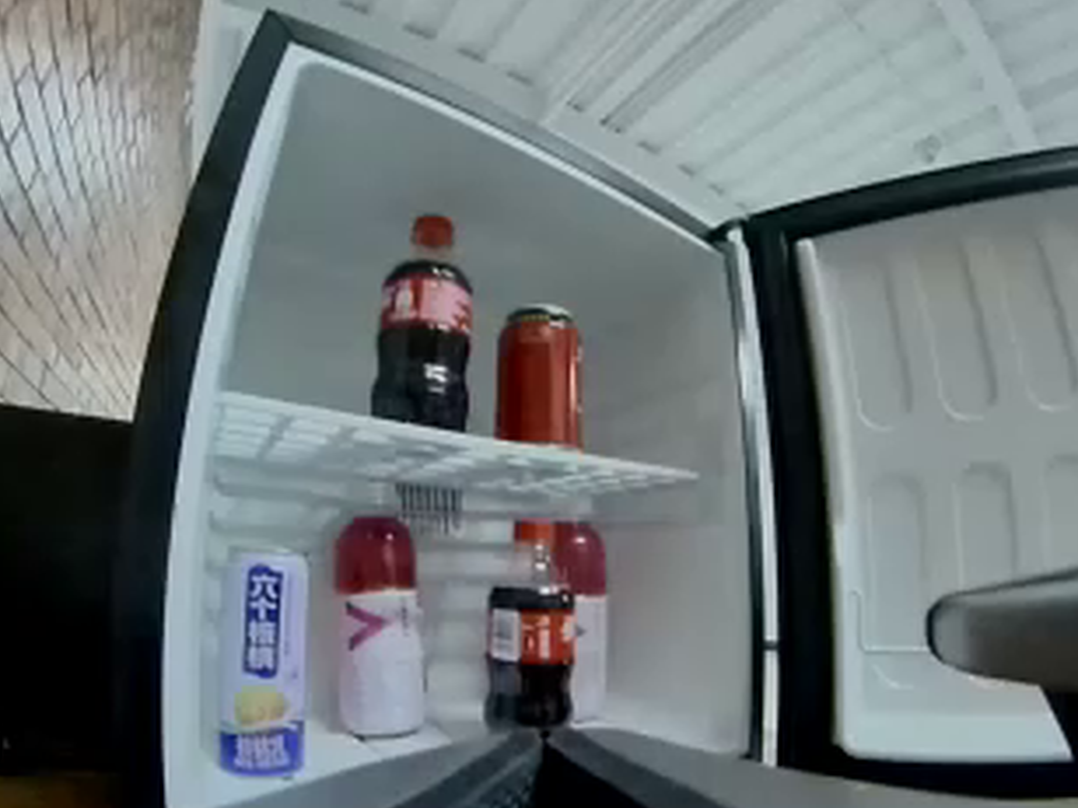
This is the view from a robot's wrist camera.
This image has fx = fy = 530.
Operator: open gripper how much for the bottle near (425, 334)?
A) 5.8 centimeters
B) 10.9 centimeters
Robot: A
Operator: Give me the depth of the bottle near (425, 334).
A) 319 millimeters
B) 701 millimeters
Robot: A
